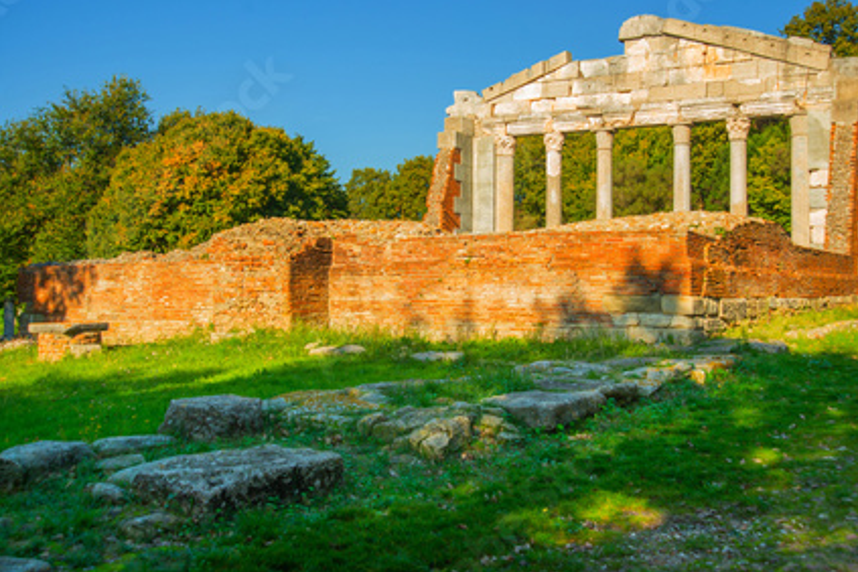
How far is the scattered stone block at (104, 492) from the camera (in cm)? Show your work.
Opposite edges: (87, 489), (125, 496)
Actual span ≈ 24.5 cm
Span in pixels = √((125 − 87)² + (496 − 489)²) = 39 px
Focal length ≈ 740 px
Distance from the camera = focal length × actual span / span in pixels = 740 × 24.5 / 39 = 464.9 cm
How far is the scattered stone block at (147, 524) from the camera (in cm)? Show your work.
Opposite edges: (122, 534), (182, 519)
Actual span ≈ 33.6 cm
Span in pixels = √((182 − 122)² + (534 − 519)²) = 62 px
Distance from the camera = focal length × actual span / span in pixels = 740 × 33.6 / 62 = 401.0 cm
